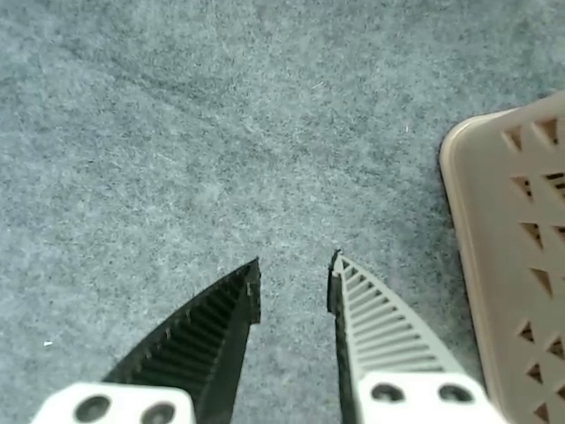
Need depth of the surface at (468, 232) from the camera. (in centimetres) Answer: approx. 16 cm
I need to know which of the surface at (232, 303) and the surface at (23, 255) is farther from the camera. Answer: the surface at (23, 255)
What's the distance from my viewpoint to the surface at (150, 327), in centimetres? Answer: approx. 17 cm
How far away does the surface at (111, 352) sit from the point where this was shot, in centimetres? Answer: approx. 17 cm
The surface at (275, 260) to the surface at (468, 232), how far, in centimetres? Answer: approx. 8 cm
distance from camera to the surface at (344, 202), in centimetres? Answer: approx. 17 cm
